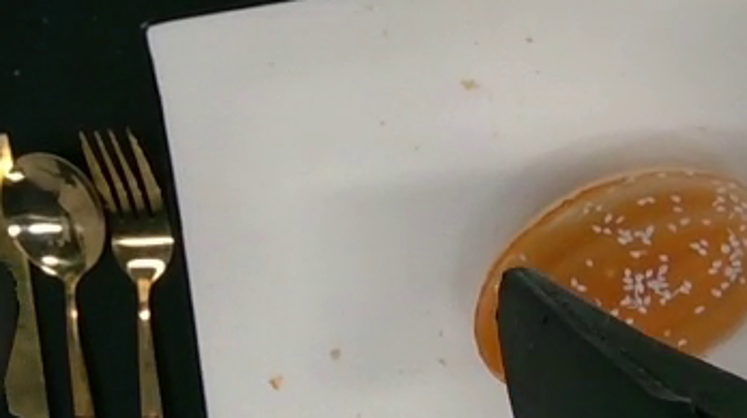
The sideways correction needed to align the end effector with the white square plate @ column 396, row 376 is 41 mm right.
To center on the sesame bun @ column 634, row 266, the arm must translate right.
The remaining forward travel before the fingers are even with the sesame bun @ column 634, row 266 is 37 mm.
